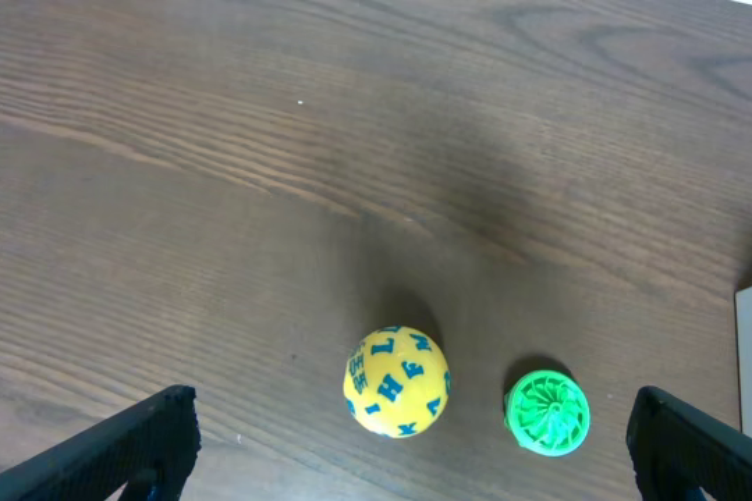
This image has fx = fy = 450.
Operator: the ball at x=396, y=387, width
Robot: Roughly 2.4 in
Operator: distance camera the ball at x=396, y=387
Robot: Roughly 9.9 in
